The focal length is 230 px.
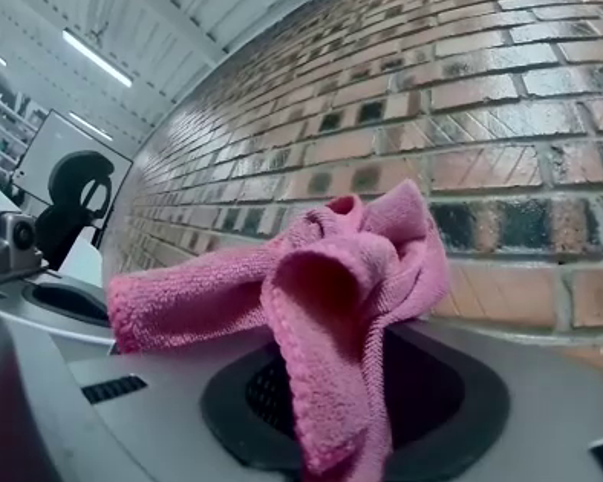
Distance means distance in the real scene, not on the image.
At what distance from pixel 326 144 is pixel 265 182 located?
0.449ft

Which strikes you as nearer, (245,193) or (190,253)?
(245,193)

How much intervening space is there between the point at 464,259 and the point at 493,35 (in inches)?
13.95

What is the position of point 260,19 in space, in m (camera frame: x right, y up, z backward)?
(-0.463, 1.813, -1.448)

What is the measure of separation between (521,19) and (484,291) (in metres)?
0.43

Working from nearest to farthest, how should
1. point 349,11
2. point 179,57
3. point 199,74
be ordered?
point 349,11 < point 179,57 < point 199,74

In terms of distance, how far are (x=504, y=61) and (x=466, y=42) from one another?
0.293ft

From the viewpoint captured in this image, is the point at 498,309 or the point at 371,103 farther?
the point at 371,103

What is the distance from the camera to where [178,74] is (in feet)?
7.38

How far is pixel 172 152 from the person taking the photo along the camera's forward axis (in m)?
1.15

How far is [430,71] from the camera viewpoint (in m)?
0.24

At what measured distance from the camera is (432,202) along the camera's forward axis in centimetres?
20.5

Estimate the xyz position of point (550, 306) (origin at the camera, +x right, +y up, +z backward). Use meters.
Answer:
(0.185, -0.063, -0.115)

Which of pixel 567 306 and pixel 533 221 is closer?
pixel 567 306

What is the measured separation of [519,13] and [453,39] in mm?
137

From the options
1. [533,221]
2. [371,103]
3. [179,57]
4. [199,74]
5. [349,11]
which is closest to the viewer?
[533,221]

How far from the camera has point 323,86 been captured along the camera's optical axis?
41.1cm

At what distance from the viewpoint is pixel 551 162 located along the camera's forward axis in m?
0.13

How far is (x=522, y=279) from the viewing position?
13.5cm

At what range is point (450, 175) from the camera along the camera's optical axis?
0.20m

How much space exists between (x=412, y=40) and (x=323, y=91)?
0.20 meters

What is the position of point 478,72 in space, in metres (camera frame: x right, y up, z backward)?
(0.225, 0.220, -0.193)

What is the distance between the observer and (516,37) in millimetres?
155
